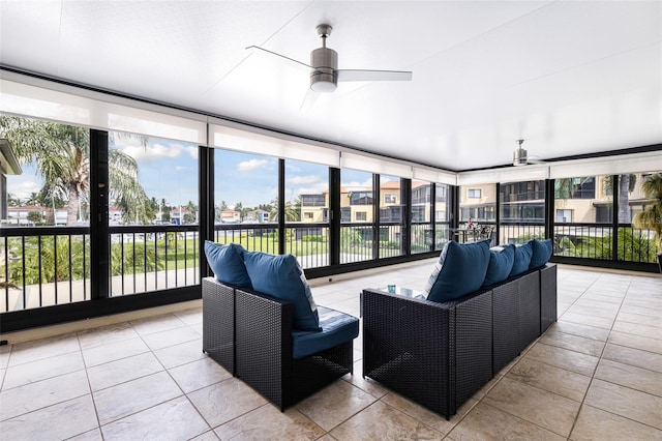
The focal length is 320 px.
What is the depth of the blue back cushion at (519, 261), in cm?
253.2
